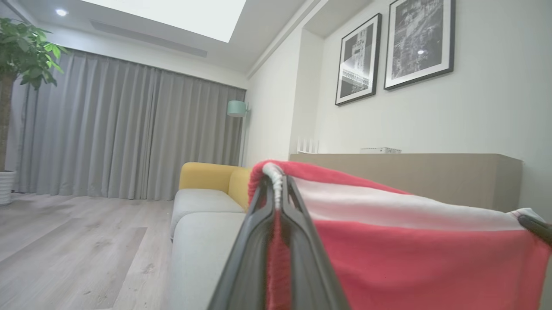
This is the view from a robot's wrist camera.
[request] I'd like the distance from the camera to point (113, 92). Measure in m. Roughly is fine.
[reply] 3.05 m
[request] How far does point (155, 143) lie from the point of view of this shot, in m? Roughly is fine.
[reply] 3.30 m
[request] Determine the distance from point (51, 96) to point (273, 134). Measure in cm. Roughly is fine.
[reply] 315 cm
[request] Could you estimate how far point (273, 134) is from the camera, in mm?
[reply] 2465 mm
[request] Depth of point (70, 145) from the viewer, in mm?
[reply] 2858 mm
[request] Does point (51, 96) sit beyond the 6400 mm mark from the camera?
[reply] nope
